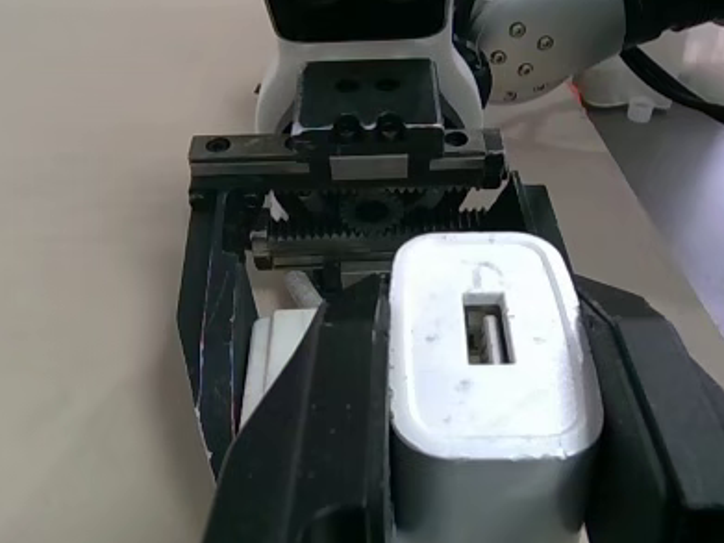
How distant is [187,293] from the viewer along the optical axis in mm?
159

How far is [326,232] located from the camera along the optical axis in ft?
0.63

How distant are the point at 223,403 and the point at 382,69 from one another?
8.7cm

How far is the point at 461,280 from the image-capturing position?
92 mm

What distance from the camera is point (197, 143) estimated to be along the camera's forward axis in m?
0.18

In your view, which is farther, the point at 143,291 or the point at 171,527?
the point at 143,291

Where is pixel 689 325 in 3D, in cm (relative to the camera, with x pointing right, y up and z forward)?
(9.6, -1.6, 21.2)

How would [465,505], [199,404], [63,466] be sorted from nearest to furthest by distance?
[465,505]
[199,404]
[63,466]

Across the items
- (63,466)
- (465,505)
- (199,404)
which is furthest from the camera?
(63,466)

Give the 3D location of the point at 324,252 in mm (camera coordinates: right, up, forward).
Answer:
(-9, 5, 193)

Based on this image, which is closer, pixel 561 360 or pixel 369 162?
pixel 561 360

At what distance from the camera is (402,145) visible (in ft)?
0.56

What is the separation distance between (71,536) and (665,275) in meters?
0.18

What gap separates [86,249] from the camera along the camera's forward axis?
24.6cm

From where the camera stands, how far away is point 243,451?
0.07m

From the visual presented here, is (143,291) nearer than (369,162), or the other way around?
(369,162)

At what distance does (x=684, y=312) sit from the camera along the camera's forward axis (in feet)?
0.71

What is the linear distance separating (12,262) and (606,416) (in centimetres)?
21.6

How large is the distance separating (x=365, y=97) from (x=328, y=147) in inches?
0.59

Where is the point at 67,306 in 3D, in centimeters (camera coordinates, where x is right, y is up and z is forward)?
(-8.8, -1.0, 22.5)

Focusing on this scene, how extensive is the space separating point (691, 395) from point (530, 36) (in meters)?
0.21

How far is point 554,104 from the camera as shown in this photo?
0.32 m
